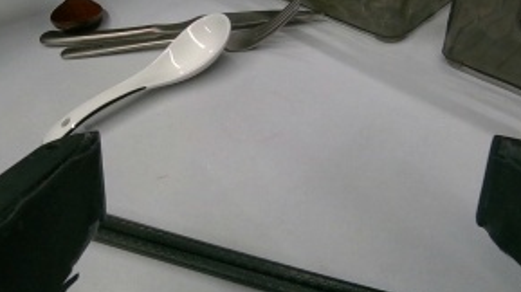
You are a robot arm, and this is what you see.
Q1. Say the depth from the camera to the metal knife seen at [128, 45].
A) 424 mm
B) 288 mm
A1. B

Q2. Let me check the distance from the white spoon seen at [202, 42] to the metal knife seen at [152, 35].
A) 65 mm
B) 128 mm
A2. A

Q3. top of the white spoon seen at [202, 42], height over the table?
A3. 22 mm

